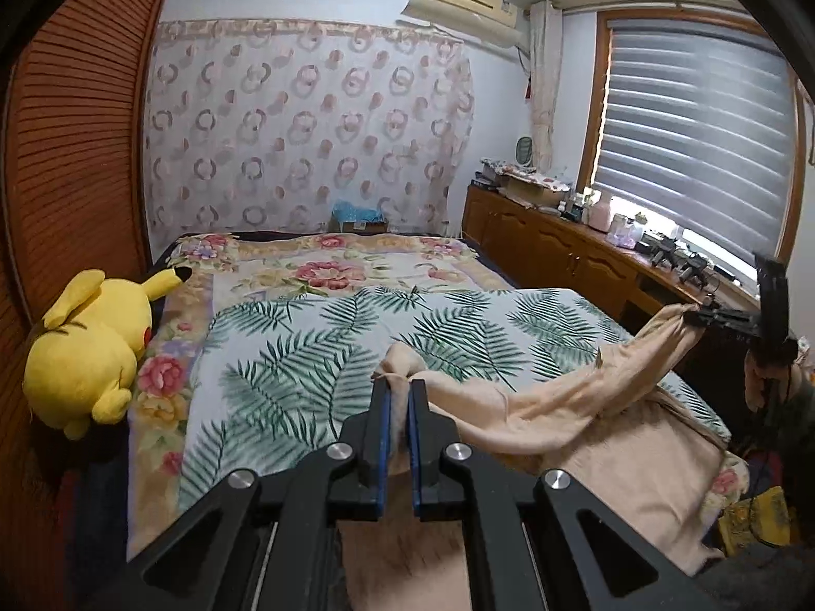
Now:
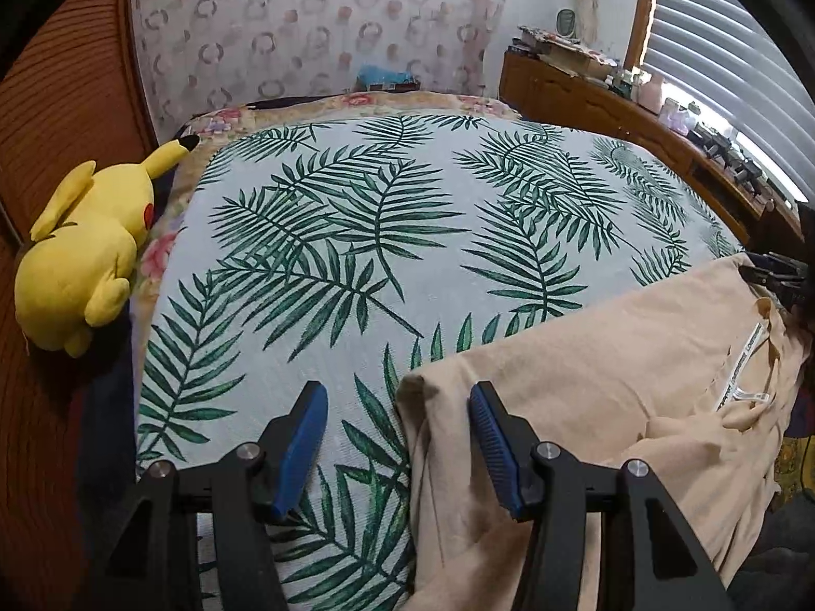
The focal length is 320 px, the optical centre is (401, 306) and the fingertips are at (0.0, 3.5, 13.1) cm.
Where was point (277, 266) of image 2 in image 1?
[267, 426]
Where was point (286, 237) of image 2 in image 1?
[272, 406]
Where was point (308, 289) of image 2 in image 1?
[287, 443]
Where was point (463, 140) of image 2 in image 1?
[400, 323]
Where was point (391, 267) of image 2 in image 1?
[338, 434]
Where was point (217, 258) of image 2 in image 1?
[227, 413]
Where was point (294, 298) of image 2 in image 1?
[278, 447]
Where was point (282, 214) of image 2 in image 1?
[269, 387]
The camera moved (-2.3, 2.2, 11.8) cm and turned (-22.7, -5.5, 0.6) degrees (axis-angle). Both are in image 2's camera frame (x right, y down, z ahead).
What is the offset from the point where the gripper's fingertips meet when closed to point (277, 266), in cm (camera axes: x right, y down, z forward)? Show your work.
Same point in image 1: (267, 426)
Lens distortion: too large to triangulate
Depth ≈ 16.9 cm
Right of the camera ≈ -6.9 cm
Down from the camera ≈ -2.2 cm
From the fingertips = (right, down, depth) − fingertips = (-6.9, -2.2, 16.9) − (0.0, 3.5, 13.1) = (-6.9, -5.7, 3.8) cm
Between the fingers? no
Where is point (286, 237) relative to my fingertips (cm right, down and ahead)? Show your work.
Same point in image 1: (272, 406)
Lens distortion: too large to triangulate
Depth ≈ 18.4 cm
Right of the camera ≈ -7.0 cm
Down from the camera ≈ -4.2 cm
From the fingertips = (right, down, depth) − fingertips = (-7.0, -4.2, 18.4) − (0.0, 3.5, 13.1) = (-7.0, -7.7, 5.3) cm
Between the fingers? no
